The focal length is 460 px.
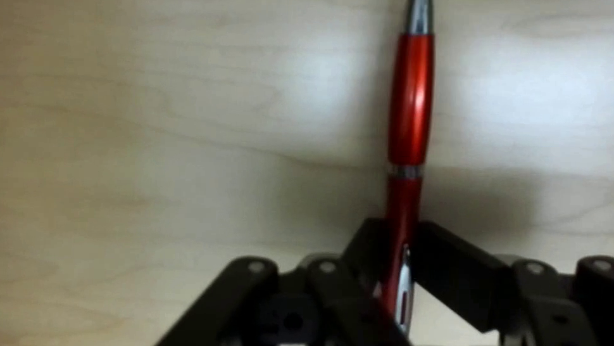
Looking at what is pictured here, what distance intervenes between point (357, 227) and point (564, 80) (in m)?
0.077

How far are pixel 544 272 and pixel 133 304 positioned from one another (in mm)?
145

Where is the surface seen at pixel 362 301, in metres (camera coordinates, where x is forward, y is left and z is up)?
(0.102, -0.012, -0.028)

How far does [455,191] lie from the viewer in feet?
0.496

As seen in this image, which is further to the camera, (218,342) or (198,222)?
(198,222)

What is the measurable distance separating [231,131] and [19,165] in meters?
0.078

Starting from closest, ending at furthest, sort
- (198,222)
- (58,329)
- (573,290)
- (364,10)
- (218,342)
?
(218,342) → (573,290) → (364,10) → (198,222) → (58,329)

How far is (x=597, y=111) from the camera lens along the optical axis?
13.9cm

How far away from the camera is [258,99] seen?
0.484ft

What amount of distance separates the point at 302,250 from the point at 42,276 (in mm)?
103

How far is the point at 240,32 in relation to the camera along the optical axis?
0.463ft

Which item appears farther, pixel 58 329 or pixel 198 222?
pixel 58 329

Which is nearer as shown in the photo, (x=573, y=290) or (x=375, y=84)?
(x=573, y=290)

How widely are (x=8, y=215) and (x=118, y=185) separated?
46mm

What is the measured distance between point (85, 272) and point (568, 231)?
0.570ft

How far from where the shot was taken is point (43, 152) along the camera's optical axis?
0.528 feet

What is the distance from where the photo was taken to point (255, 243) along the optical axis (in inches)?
6.49

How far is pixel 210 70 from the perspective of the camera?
0.146 m

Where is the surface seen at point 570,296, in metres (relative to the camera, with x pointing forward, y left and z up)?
(0.113, -0.065, -0.031)

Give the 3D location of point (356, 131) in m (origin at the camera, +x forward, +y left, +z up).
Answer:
(0.148, -0.016, 0.013)

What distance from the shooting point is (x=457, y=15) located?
134 mm

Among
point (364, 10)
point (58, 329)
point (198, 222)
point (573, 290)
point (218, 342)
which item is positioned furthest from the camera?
point (58, 329)

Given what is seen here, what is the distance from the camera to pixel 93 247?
172mm
